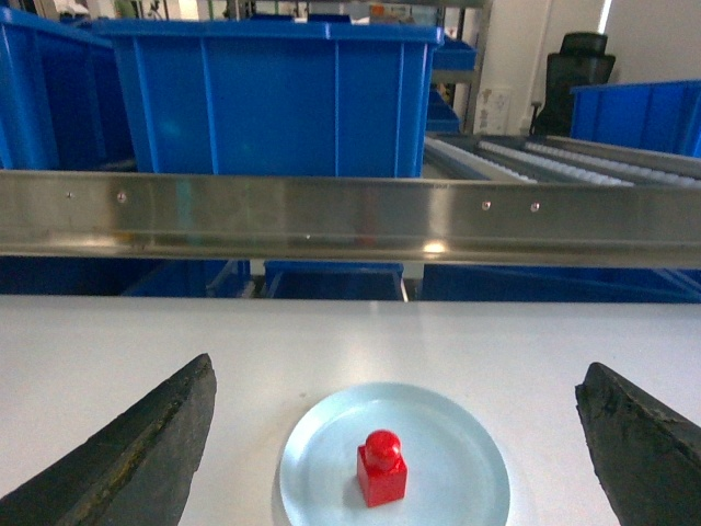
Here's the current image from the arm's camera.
What depth would a depth sensor at the camera report for the light blue plate at <460, 439>? Report lengths in cm. Round it. Format: JSON

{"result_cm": 39}

How far do you reckon the red one-stud block at <382, 468> is from the light blue plate at <460, 439>? Report lengths in cm. Round it. Format: JSON

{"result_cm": 10}

Which is farther away in this picture, the point at <342, 30> or the red one-stud block at <382, 468>? Format: JSON

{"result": "point at <342, 30>"}

If I'm looking through this camera, how far away is the point at <322, 217>? Report lengths in cm. Round it. Format: JSON

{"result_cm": 50}

